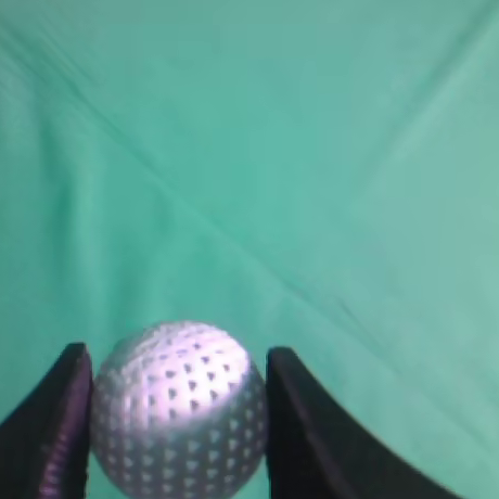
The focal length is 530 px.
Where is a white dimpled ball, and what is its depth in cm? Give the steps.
Position in the image: (179, 418)
Opposite edges: (92, 415), (266, 415)
Size in the image = 266 - 92 = 174 px
True size: about 3.4 cm
Depth = focal length * true size / size in the image = 530 * 3.4 / 174 = 10.4 cm
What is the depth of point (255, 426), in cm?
10.3
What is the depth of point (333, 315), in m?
0.298
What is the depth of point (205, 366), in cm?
10.4
